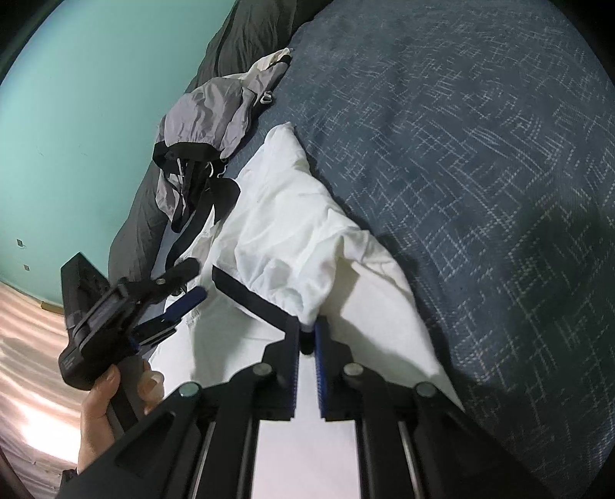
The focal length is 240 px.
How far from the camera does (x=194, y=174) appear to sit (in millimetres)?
448

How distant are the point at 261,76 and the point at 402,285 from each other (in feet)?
1.726

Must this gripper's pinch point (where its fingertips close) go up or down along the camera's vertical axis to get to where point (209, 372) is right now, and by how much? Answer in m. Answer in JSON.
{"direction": "down", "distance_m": 0.074}

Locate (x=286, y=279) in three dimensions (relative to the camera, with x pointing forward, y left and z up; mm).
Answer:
(155, 12, -11)

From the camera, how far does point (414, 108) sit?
0.386 ft

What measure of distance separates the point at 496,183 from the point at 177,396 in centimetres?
15.3

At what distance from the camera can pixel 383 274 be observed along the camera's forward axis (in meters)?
0.106

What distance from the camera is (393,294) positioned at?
0.324 ft

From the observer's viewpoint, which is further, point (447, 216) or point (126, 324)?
point (126, 324)

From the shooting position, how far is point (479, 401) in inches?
2.36

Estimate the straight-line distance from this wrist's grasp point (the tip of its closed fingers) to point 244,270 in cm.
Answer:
9.1

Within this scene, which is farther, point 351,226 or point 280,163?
point 280,163

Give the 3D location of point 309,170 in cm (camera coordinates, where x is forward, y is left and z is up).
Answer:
(18.3, -0.3, 7.6)

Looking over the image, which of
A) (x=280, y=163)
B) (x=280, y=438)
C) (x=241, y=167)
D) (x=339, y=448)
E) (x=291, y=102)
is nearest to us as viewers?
(x=339, y=448)

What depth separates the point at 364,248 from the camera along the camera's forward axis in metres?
0.112

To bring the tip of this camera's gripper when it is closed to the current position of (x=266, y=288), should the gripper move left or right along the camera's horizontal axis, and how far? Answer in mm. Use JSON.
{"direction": "left", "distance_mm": 29}

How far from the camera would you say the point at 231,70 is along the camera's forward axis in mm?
488

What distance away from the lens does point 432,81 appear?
10.8 centimetres

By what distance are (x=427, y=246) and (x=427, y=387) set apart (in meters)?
0.062

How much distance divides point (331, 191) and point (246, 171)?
0.175 metres

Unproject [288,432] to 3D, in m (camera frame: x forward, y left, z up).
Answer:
(0.119, 0.010, -0.105)

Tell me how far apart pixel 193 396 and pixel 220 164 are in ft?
1.422

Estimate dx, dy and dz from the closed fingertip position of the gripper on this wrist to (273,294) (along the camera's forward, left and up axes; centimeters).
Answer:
(2.7, 2.3, 1.6)

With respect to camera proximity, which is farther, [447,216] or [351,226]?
[351,226]

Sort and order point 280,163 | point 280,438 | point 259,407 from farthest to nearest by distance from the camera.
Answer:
point 280,163 > point 280,438 > point 259,407

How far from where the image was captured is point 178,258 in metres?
0.440

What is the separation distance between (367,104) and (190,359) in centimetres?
32.6
